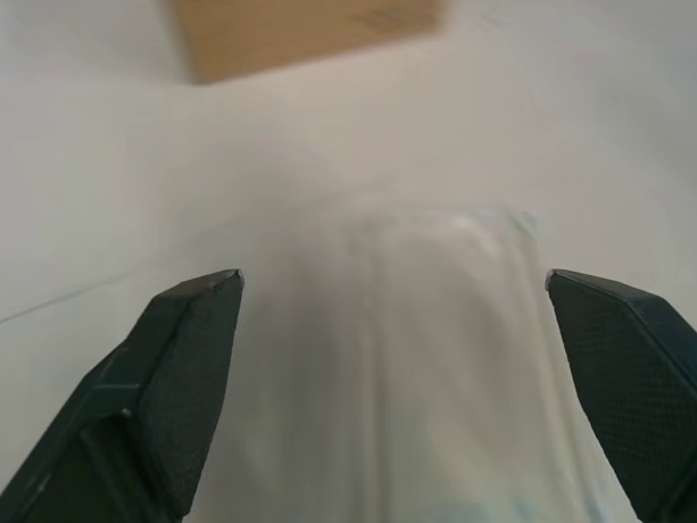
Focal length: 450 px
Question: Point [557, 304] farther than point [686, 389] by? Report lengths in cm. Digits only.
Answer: 3.7

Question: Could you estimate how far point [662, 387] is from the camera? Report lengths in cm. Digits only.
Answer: 6.2

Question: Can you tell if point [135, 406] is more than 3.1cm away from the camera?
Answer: Yes

